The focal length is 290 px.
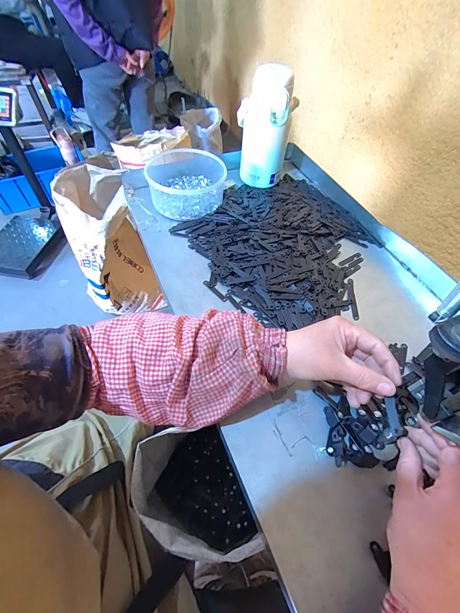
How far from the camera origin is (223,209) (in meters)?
0.555

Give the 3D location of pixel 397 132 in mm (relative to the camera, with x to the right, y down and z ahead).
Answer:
(698, -722, 1194)

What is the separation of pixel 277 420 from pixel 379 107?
1.483 m

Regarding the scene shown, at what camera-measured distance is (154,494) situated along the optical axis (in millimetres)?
647

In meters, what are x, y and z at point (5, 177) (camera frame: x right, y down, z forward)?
(-1.258, -0.722, 1.606)

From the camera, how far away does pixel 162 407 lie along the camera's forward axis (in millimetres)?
331

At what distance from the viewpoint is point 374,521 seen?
283mm

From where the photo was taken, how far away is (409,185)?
1.223 metres

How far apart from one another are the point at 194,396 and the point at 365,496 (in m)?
0.205

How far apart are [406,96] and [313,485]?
4.783 feet

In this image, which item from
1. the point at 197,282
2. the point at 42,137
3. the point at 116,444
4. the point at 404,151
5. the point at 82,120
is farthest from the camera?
the point at 82,120

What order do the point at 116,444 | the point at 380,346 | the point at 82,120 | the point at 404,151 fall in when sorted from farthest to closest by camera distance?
the point at 82,120, the point at 404,151, the point at 116,444, the point at 380,346

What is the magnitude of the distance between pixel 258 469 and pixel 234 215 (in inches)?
16.63

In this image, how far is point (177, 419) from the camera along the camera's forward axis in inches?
12.06

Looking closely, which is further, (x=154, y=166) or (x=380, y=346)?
(x=154, y=166)

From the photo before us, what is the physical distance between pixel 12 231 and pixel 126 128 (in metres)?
1.330

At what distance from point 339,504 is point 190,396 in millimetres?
186

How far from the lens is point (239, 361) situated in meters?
0.289

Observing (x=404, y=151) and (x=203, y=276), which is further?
(x=404, y=151)

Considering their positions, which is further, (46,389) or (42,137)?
(42,137)

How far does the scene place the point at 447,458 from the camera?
0.226m

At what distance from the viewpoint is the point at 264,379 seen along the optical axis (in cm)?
29.2

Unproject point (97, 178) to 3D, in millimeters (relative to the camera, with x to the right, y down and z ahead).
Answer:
(-525, -508, 1141)
